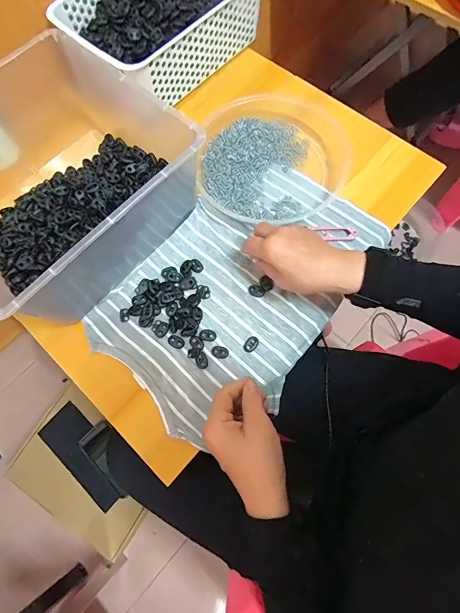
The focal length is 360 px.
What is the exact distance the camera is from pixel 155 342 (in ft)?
1.559

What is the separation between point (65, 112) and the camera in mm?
581

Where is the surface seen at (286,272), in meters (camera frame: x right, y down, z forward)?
(0.065, -0.040, 0.410)

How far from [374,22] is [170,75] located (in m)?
0.692

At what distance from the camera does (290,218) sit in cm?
51.8

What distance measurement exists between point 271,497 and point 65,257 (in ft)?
0.985

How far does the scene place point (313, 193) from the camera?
536mm

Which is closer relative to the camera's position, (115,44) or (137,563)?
(115,44)

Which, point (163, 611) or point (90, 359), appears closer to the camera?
point (90, 359)

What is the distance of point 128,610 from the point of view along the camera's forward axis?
834mm

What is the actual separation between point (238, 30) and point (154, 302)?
0.488m

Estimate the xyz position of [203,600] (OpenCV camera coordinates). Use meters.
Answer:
(-0.062, 0.684, 0.868)

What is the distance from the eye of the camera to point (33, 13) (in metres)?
0.534

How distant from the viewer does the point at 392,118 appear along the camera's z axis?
102.0cm

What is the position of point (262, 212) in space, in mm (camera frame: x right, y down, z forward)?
(48, -138, 520)

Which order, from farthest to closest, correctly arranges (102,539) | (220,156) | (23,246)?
(102,539) > (220,156) > (23,246)

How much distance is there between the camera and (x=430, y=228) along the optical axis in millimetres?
1052

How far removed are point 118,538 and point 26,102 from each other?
34.58 inches

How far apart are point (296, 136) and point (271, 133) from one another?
0.042 m

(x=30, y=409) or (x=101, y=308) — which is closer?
(x=101, y=308)

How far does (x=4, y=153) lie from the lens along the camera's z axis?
0.554 metres

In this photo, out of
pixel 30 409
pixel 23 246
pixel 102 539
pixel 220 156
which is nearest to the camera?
pixel 23 246

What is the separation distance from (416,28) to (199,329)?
37.64 inches
